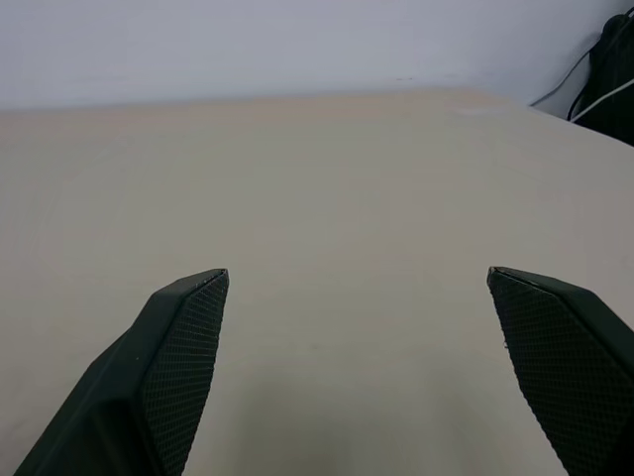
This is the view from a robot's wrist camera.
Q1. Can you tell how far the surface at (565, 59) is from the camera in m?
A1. 0.797

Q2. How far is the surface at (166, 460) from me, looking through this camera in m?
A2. 0.066

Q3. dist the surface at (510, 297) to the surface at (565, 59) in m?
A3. 0.931

